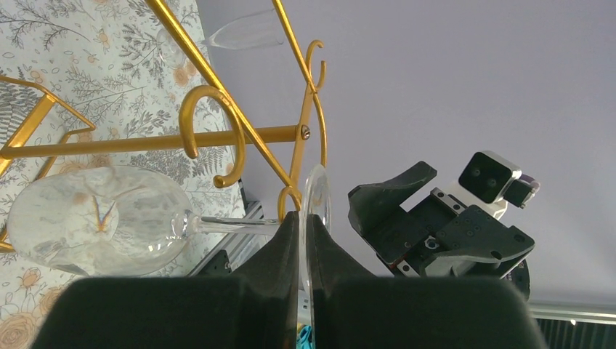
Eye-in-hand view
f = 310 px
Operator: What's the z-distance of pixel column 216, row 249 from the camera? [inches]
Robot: 25.6 inches
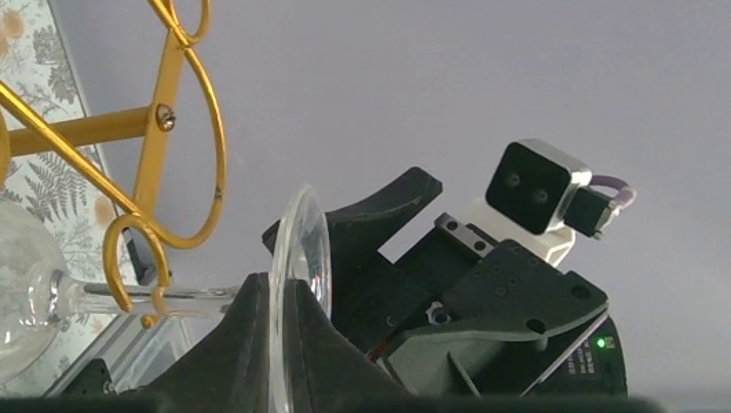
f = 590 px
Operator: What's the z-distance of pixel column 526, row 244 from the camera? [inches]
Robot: 12.9 inches
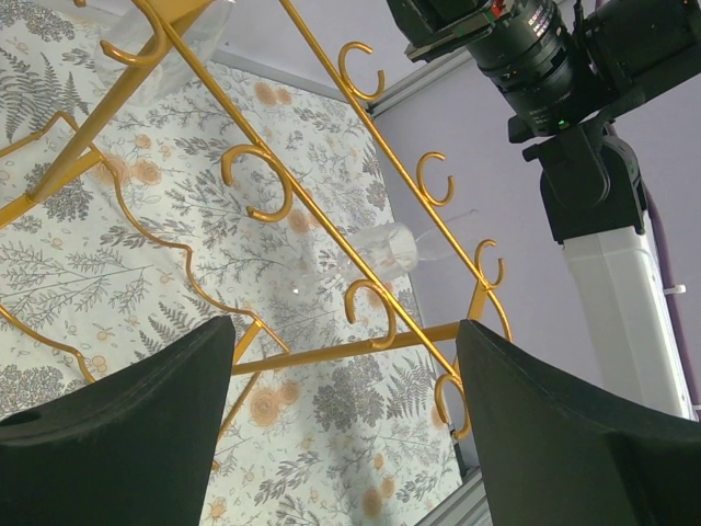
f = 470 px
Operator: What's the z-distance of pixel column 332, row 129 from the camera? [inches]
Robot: 31.9 inches
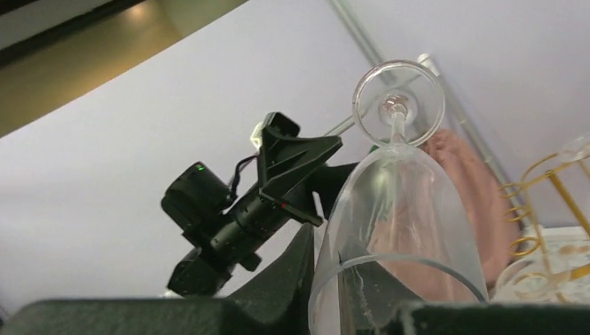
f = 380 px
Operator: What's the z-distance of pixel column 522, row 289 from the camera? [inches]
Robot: 13.6 inches
